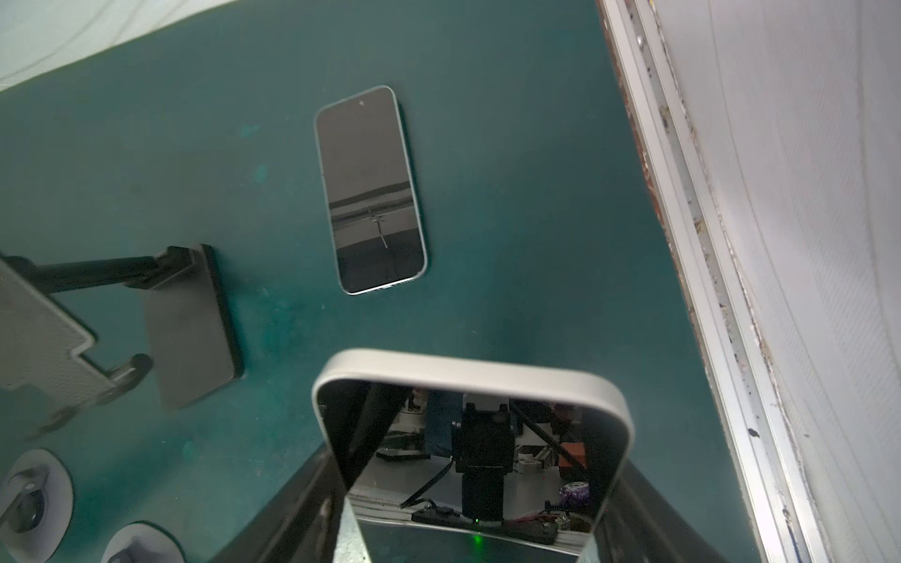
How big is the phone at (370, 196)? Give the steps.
Real size ≈ 14.8 cm
Endpoints: (353, 96), (386, 287)
Size in pixels = sqrt((386 - 353)^2 + (287 - 96)^2) = 194 px
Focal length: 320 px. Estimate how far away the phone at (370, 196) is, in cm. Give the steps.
Distance from the camera = focal length * real size / size in pixels = 320 * 14.8 / 194 = 24.4 cm
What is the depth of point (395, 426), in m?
0.078
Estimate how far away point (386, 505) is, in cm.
8.5
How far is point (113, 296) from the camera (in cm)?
28.4
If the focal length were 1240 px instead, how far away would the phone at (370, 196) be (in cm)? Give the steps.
Distance from the camera = focal length * real size / size in pixels = 1240 * 14.8 / 194 = 94.6 cm
